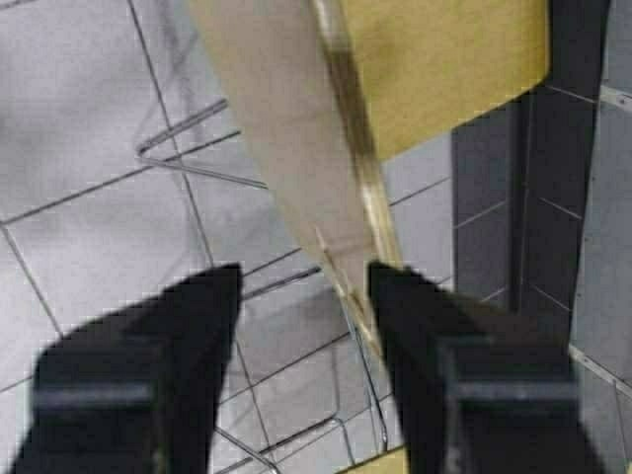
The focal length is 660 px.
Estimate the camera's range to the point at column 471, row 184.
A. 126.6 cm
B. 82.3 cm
A
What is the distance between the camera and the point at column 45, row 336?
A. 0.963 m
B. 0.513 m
A
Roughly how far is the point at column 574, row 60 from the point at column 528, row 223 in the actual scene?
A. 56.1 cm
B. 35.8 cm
B
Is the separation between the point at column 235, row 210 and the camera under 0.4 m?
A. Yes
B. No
B
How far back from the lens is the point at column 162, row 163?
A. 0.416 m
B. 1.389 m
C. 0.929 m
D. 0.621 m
C
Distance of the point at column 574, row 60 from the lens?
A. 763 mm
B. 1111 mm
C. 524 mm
B
